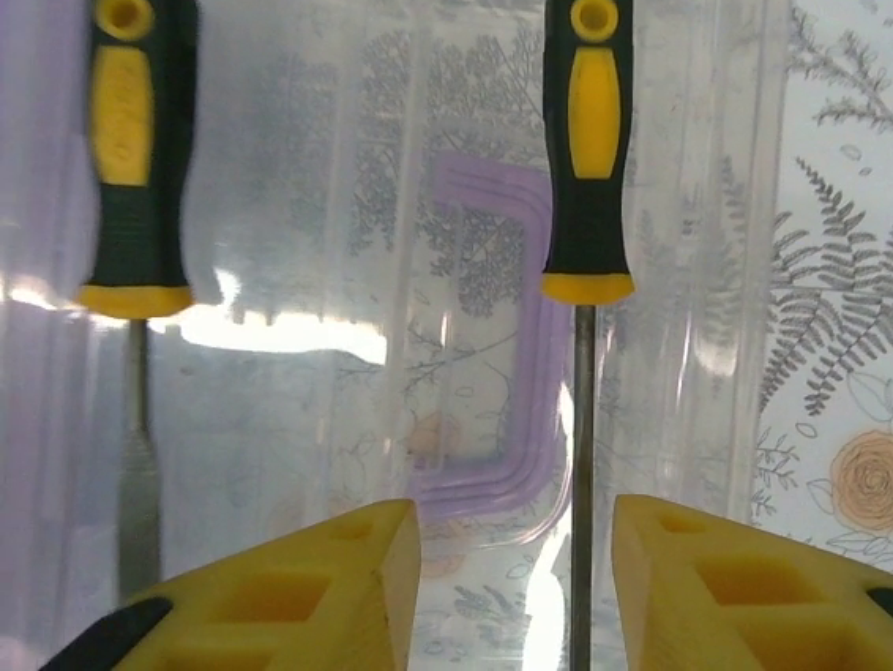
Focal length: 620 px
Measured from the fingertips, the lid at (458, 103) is 172 millimetres away.
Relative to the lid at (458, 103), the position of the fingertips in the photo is lower.
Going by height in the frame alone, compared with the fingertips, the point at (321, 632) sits lower.
